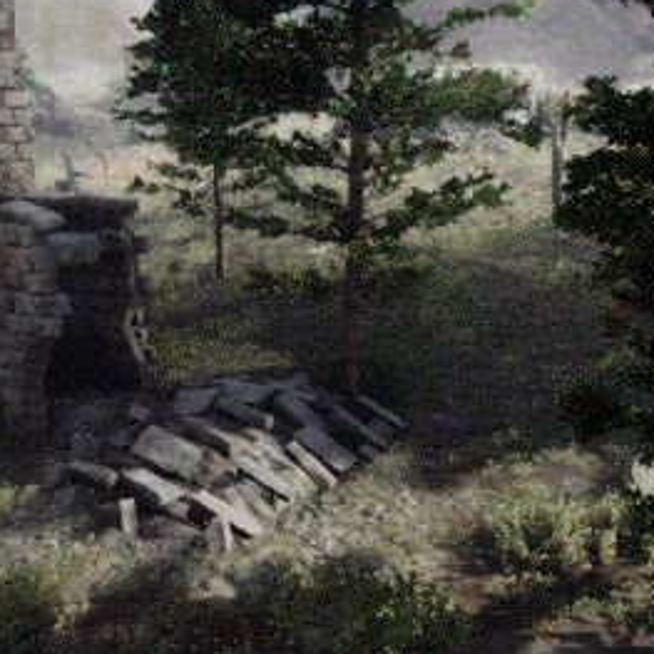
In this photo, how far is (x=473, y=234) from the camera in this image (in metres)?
28.8

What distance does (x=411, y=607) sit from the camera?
963cm

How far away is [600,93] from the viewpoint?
23.8 ft

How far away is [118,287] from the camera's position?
60.8 feet

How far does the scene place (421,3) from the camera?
79.3 meters

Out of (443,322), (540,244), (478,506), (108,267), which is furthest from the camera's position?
(540,244)

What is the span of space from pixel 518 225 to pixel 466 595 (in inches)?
795

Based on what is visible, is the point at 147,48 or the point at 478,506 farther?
the point at 147,48

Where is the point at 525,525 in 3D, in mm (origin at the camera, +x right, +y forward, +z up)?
(2918, 11727, -2996)

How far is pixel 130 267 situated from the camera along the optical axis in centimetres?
1831

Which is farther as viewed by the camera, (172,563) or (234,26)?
(234,26)

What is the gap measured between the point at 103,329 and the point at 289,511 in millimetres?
8258

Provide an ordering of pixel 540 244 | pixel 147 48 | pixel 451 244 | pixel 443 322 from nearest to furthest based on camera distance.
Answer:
pixel 443 322, pixel 147 48, pixel 451 244, pixel 540 244

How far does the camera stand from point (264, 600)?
35.5 ft

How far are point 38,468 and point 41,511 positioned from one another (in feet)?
5.70

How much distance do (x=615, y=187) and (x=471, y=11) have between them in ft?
29.1

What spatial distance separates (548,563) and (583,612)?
1.21 metres

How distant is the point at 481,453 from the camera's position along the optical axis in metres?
14.6

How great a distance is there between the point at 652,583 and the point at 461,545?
2.65 meters

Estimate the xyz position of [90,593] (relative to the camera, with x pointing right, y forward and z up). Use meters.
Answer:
(-3.68, 11.56, -4.13)

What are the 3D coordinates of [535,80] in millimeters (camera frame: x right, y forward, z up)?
(10779, 46908, 12386)

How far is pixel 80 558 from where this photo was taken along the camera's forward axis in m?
12.4

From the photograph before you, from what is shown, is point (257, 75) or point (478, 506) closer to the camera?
point (478, 506)
